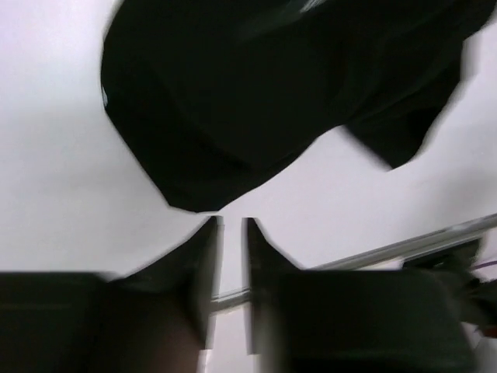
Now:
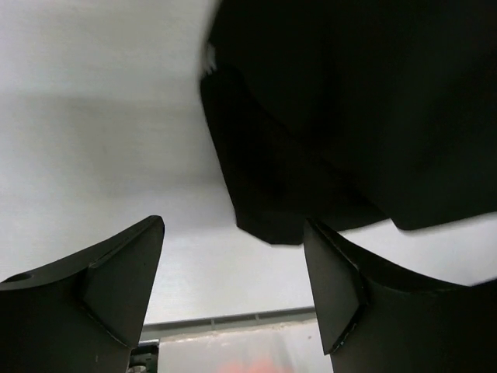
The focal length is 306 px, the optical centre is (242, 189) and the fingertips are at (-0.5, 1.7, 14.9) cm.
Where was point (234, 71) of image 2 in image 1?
[117, 101]
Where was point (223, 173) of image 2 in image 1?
[140, 163]
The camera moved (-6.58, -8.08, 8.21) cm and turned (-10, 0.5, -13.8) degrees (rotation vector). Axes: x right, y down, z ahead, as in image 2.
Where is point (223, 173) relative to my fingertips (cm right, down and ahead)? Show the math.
Same point in image 1: (140, 163)
Lens distortion: small
Corrected for the turn = (140, 163) rotated by (10, -0.5, 13.8) degrees = (149, 83)
Parallax in y = 83 - 173 = -90 px
Pixels from centre = 83 - 189 = -106 px
Depth = (focal length * move down - pixels from centre * move ahead) / parallax = (306 * (-8.08) - (-106) * 8.21) / (-90) = (-2472.48 - (-870.26)) / (-90) = -1602.22 / (-90) = 17.8 cm
Right of the camera = (x - centre x) * depth / focal length = (223 - 242) * 17.8 / 306 = -1.1 cm
Down from the camera = (y - centre y) * depth / focal length = (173 - 189) * 17.8 / 306 = -0.9 cm
From the fingertips = (right, down, depth) - fingertips = (-1.1, -0.9, 17.8) - (-0.5, 1.7, 14.9) = (-0.6, -2.6, 2.9) cm
Between the fingers? no
